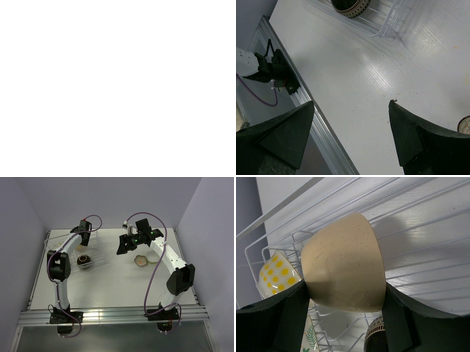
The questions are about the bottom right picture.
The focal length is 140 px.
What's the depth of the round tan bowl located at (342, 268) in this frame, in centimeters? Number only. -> 11
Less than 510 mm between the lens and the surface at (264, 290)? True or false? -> true
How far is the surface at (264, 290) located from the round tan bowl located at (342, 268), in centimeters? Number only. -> 16
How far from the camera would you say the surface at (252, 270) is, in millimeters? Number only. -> 280
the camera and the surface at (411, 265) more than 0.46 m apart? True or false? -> false
